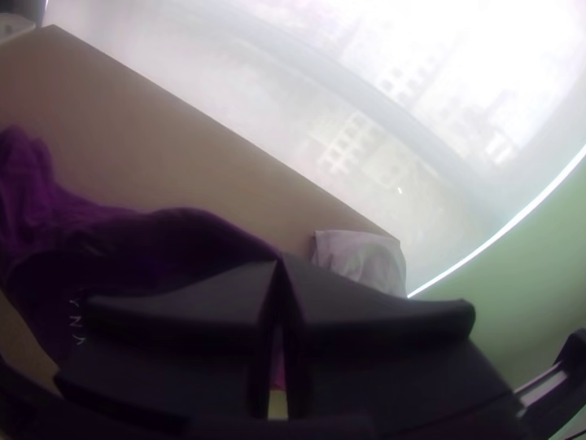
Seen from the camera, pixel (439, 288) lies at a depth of 87.6 centimeters.
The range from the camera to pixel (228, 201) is 45.5 centimeters.
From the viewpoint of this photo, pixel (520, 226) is 62.2 centimeters away.
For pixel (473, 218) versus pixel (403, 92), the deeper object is pixel (473, 218).
